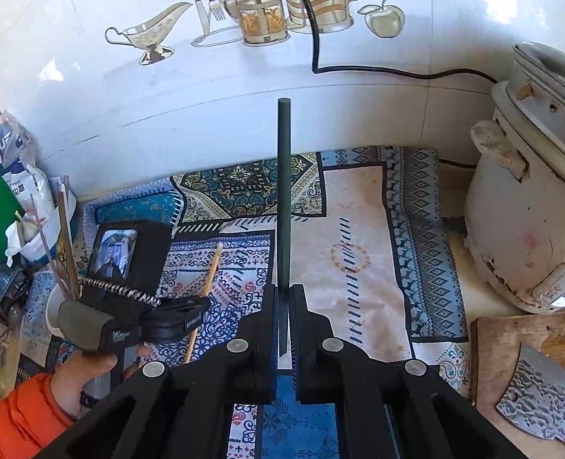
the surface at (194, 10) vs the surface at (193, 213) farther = surface at (193, 213)
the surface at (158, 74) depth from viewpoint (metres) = 0.283
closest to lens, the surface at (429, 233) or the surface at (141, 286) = surface at (141, 286)
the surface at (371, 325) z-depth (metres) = 0.275
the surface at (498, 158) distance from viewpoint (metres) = 0.176
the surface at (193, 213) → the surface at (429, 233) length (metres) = 0.376
